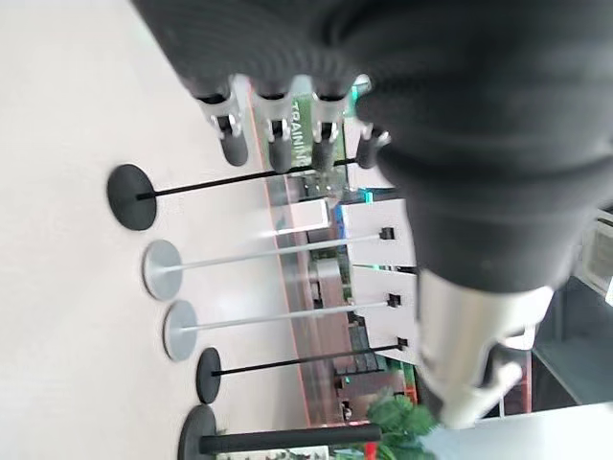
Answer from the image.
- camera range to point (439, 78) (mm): 59
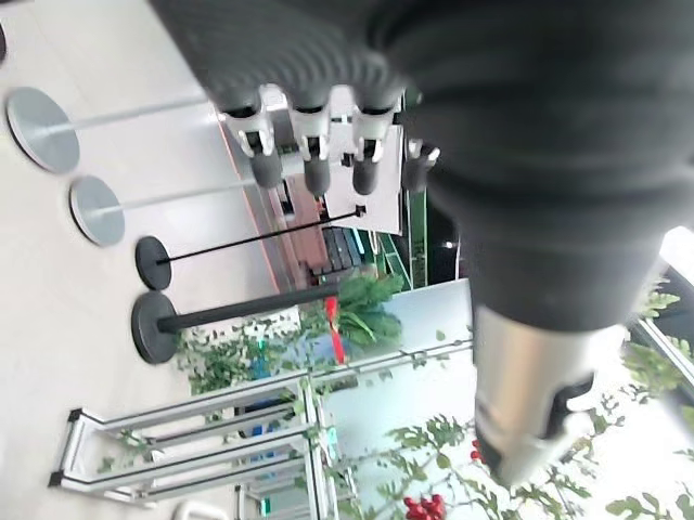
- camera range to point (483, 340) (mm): 93
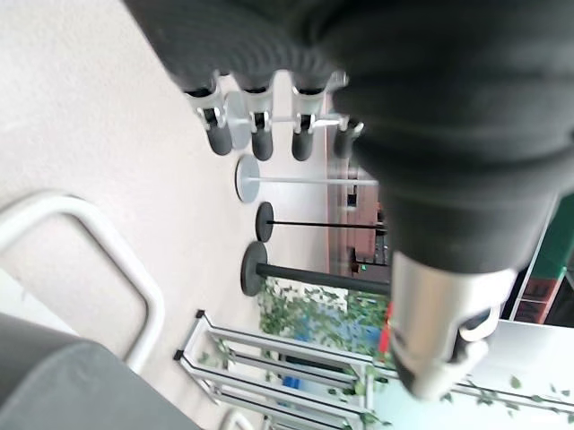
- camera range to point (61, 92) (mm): 570
